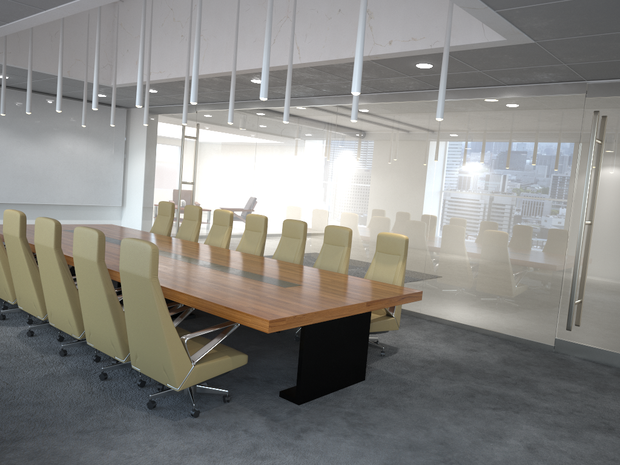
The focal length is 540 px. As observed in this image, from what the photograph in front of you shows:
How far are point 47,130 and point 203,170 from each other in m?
3.82

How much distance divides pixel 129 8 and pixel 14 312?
586cm

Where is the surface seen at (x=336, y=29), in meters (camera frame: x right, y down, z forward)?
(0.33, -2.50, 6.64)

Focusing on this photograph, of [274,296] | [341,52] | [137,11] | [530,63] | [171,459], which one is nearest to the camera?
[171,459]

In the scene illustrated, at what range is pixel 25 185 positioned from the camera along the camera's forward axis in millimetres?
12083

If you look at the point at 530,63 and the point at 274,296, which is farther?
the point at 530,63

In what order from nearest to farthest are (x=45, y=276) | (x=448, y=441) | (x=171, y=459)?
(x=171, y=459), (x=448, y=441), (x=45, y=276)

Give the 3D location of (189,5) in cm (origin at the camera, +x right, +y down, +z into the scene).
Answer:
(-193, -362, 858)

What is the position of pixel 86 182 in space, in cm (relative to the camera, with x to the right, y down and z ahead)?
(-547, -122, 1313)

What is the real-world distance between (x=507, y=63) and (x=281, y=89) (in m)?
4.10

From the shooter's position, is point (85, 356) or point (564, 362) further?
point (564, 362)

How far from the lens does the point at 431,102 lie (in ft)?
26.9

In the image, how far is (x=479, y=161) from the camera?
25.3 ft

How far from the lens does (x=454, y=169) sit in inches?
313

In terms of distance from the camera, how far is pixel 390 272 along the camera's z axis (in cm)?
663

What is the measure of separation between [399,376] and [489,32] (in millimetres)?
3622

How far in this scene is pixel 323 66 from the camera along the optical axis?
7184mm

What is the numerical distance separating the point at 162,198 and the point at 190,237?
4.14 m

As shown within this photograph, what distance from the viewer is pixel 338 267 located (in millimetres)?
7053

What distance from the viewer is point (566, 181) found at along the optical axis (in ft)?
22.8

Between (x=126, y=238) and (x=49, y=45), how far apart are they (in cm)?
684

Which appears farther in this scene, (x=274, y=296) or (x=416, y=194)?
(x=416, y=194)

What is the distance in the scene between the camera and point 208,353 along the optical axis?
4.50m
